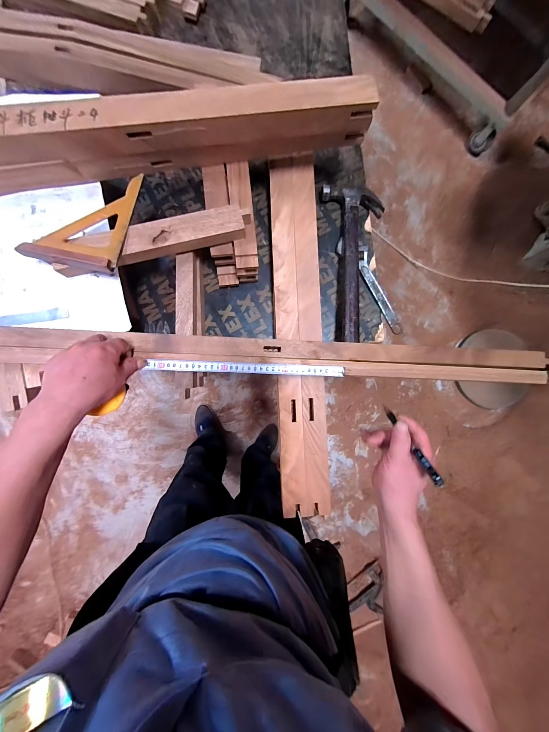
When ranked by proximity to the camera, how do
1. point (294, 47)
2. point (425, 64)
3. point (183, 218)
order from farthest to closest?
1. point (425, 64)
2. point (294, 47)
3. point (183, 218)

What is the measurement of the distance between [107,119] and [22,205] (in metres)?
0.225

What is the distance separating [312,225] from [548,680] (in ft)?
7.127

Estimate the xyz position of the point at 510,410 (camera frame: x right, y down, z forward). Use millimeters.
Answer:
(1168, 220, 1268)

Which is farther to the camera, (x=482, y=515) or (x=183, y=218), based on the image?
(x=482, y=515)

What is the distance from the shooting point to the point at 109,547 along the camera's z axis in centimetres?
114.6

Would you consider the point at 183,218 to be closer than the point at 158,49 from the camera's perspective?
Yes

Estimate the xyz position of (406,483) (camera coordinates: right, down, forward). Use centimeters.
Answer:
(17.1, 15.3, 33.2)

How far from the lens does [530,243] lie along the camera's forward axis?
1.206m

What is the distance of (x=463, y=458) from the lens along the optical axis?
125.9 centimetres

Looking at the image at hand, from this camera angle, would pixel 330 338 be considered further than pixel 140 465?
No

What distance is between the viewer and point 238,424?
124.4 cm

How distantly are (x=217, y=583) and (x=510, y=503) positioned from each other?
154.8 centimetres

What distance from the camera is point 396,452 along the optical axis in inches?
13.72

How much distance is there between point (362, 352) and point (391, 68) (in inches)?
73.33

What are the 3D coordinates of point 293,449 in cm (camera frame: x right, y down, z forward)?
(3.7, 16.2, 49.5)

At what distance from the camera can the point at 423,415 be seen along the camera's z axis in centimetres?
131.3

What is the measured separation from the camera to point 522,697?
1.165m

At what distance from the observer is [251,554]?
34.1 centimetres

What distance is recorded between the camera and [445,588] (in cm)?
125.8

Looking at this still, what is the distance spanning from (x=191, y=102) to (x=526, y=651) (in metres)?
2.277

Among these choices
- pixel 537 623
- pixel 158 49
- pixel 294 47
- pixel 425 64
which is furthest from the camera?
pixel 425 64

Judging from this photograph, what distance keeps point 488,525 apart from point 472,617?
44.4cm
